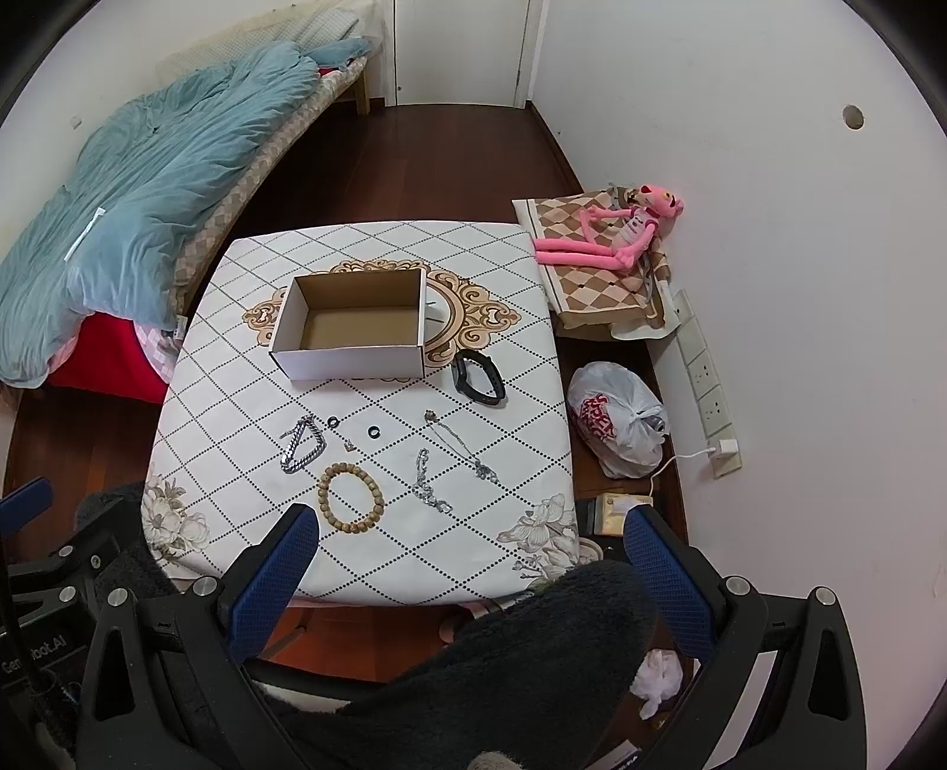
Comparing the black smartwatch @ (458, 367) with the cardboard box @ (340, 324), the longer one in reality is the cardboard box.
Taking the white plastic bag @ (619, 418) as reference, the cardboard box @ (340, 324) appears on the left side in the photo.
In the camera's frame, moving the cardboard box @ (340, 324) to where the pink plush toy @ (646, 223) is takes 24.3 inches right, 13.4 inches up and 11.0 inches forward.
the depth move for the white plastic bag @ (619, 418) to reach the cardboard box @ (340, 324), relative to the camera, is closer
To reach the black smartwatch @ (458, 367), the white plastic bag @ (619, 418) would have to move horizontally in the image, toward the left.
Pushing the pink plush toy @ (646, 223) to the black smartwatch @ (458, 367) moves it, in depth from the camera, closer
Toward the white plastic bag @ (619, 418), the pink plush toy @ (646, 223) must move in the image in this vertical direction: down.
